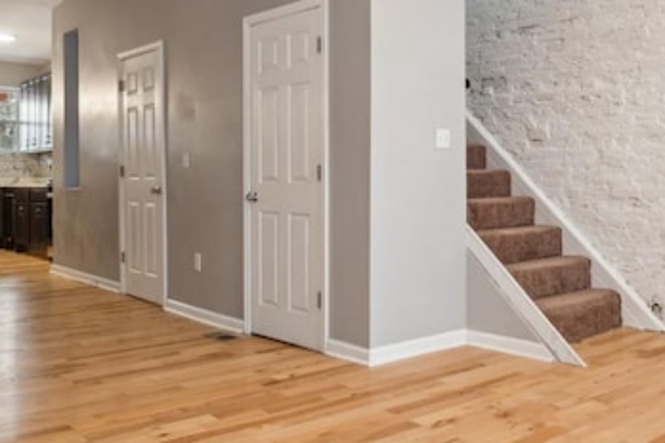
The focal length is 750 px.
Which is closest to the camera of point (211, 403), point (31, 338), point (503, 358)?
point (211, 403)

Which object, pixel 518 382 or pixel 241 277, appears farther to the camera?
pixel 241 277

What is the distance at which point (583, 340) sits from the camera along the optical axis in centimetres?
450

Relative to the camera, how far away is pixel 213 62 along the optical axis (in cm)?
537

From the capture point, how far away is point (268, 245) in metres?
4.88

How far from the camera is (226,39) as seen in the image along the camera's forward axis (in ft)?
17.1

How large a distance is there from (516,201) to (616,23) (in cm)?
139

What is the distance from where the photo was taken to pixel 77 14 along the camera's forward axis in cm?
740

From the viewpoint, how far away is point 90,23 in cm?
715

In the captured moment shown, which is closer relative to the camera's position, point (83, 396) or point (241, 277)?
point (83, 396)

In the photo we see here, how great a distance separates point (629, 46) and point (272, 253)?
2694 millimetres

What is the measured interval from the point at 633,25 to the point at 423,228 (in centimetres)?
199

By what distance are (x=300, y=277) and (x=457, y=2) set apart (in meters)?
1.92

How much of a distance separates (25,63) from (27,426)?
956 cm

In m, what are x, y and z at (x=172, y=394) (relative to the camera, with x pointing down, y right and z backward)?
(0.81, -0.74, -3.71)

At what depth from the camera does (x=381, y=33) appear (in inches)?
159

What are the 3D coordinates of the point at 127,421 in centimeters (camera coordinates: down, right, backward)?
(83, -86, -334)

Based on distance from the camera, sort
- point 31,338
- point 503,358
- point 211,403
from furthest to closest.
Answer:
1. point 31,338
2. point 503,358
3. point 211,403

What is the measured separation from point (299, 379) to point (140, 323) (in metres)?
1.97

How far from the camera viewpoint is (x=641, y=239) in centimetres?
479

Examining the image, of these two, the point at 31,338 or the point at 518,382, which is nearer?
the point at 518,382

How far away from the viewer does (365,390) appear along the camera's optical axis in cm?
365

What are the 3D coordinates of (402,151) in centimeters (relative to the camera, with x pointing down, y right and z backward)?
(-40, 40, -420)
